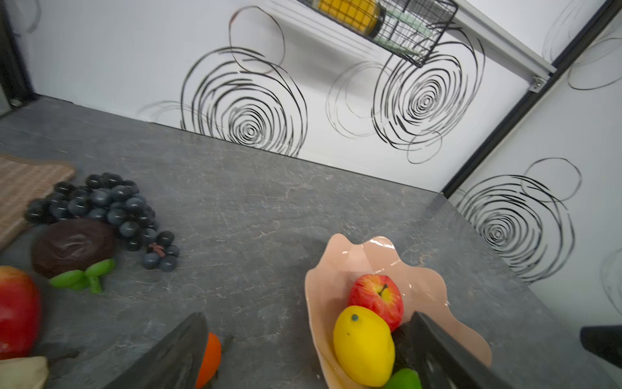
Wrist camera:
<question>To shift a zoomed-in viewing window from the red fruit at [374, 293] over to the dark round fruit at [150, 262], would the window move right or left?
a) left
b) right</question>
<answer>a</answer>
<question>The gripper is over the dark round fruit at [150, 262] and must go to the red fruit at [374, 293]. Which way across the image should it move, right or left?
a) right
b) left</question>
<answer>a</answer>
